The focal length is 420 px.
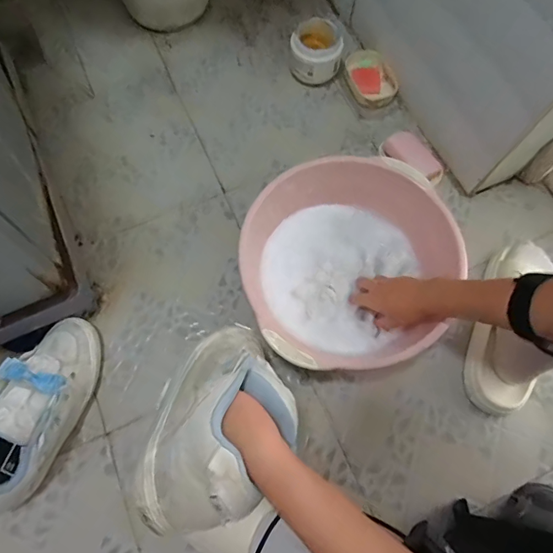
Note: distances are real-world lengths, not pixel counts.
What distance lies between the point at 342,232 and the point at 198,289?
0.26 meters

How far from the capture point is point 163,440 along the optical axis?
1.156 ft

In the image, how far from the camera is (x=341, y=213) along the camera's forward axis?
0.70 m

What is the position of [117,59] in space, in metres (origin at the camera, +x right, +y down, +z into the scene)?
(-0.330, -0.451, 0.839)

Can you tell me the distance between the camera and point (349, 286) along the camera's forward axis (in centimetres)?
66.4

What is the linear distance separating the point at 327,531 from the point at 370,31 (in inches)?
34.91

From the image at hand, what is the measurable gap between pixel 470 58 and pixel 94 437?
2.609ft

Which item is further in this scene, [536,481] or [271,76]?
[271,76]

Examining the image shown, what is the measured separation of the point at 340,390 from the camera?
2.126 feet

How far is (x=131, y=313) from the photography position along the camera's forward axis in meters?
0.67

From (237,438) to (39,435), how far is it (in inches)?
12.75

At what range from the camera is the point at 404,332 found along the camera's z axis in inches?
25.07

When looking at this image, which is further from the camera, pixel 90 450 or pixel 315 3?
pixel 315 3

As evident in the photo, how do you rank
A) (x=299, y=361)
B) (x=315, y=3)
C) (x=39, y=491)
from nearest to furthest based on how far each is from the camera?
(x=299, y=361)
(x=39, y=491)
(x=315, y=3)

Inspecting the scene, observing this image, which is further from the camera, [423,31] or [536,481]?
[423,31]

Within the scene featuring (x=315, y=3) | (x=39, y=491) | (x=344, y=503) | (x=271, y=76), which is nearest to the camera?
(x=344, y=503)

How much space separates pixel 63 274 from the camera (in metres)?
0.59

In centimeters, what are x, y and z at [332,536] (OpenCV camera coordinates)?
(4.0, 18.5, 30.9)

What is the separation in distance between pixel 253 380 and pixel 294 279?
28.1 centimetres

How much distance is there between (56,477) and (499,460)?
63.7cm

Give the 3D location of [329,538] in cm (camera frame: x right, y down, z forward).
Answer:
(3.7, 18.6, 30.8)

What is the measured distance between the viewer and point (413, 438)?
0.64 metres

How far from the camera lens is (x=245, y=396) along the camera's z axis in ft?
1.22
